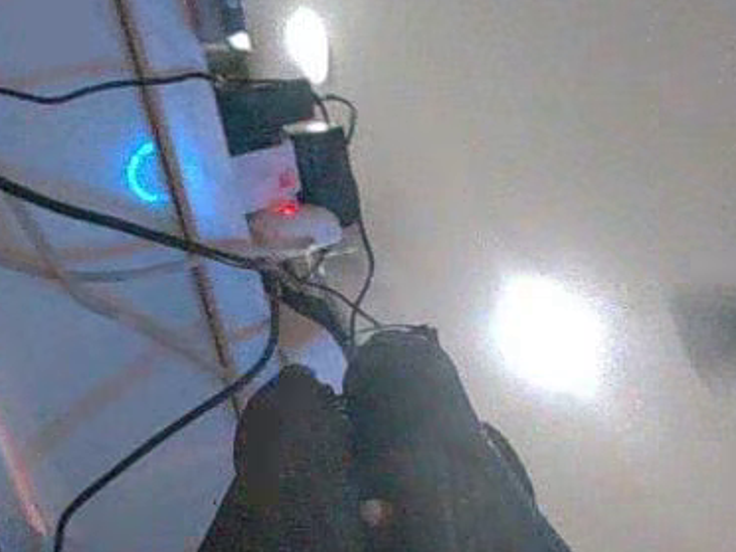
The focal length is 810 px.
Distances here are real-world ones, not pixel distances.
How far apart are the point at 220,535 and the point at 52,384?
48.8 centimetres

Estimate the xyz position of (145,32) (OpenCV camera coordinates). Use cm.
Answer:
(-13.0, -14.1, 46.3)

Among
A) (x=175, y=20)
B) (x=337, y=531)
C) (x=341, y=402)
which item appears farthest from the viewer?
(x=175, y=20)

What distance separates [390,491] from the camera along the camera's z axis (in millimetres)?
72

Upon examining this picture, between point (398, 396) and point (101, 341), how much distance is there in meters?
0.466

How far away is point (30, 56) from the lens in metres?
0.442

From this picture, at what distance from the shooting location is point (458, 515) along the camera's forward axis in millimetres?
66

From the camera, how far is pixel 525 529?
6.6 centimetres

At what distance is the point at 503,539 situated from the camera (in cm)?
6.4

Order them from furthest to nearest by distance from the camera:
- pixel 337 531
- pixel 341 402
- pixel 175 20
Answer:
pixel 175 20, pixel 341 402, pixel 337 531

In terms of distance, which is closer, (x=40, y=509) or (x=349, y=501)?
(x=349, y=501)

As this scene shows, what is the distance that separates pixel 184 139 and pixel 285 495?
1.460 ft

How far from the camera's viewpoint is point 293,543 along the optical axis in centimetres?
6.3

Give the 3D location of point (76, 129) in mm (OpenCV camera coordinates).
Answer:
(-172, -86, 462)

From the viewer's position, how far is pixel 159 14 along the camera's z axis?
463mm

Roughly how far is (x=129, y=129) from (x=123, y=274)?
0.092 metres

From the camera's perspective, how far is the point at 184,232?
19.85 inches

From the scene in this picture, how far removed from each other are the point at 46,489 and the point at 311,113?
32.8 centimetres

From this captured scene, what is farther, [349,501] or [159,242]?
[159,242]

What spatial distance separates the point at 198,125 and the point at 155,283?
4.16 inches

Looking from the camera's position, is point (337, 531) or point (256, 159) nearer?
point (337, 531)

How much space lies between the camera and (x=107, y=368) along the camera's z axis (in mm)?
517

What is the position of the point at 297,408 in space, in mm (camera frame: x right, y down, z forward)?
(-7, 14, 81)
